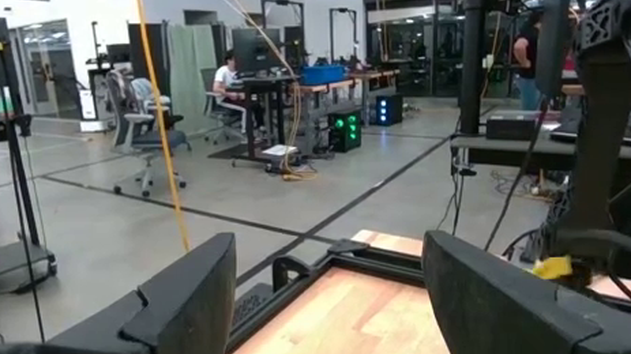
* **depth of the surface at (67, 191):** 4.084 meters
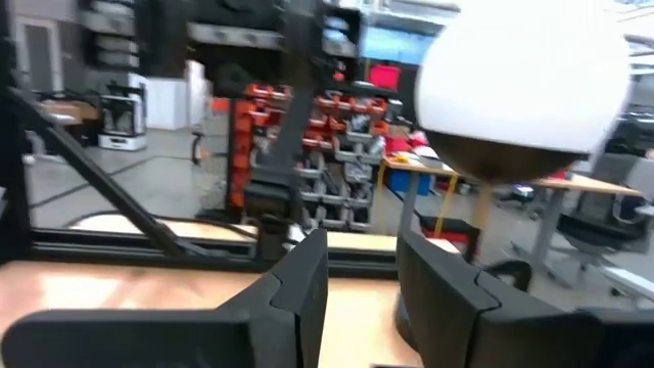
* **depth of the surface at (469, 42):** 0.318 meters
